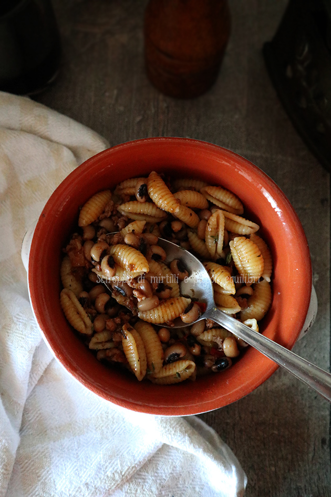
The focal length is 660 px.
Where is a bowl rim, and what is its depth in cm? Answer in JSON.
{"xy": [163, 142], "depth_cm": 36.9}
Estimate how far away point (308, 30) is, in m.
0.448
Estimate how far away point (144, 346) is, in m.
0.366
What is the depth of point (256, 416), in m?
0.431
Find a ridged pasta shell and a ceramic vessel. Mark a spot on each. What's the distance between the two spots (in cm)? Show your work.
Ridged pasta shell: at (151, 346), depth ≈ 36.5 cm
Ceramic vessel: at (256, 209), depth ≈ 38.0 cm
Offset in the image plane ≈ 9.8 cm
Depth offset = 38.0 - 36.5 = 1.5 cm
Distance = √(offset in the image plane² + depth offset²) = √(9.8² + 1.5²) = 9.9 cm
